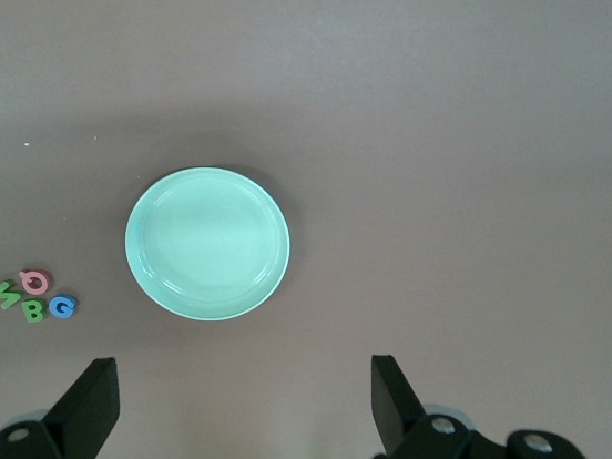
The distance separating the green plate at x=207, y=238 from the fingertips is 38.2 cm.
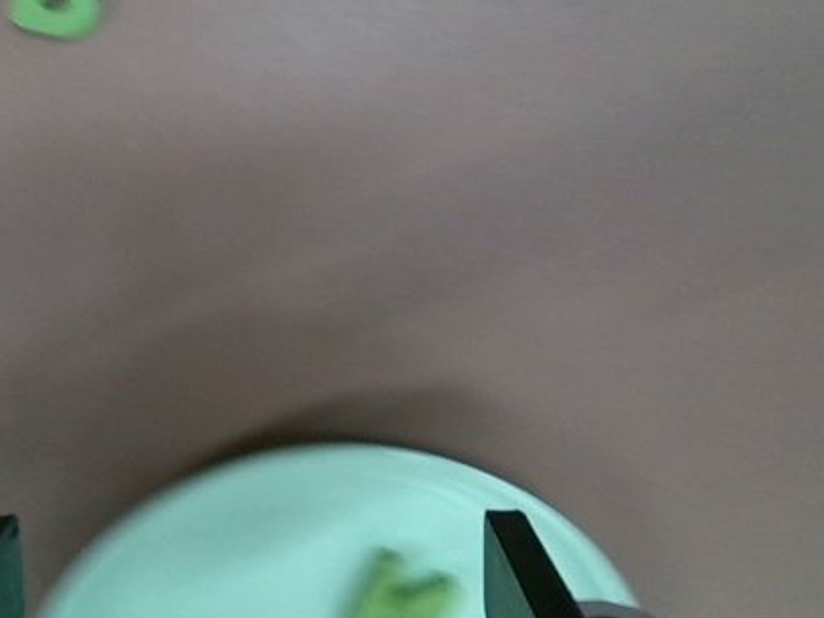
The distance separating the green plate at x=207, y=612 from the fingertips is 11.0 cm.
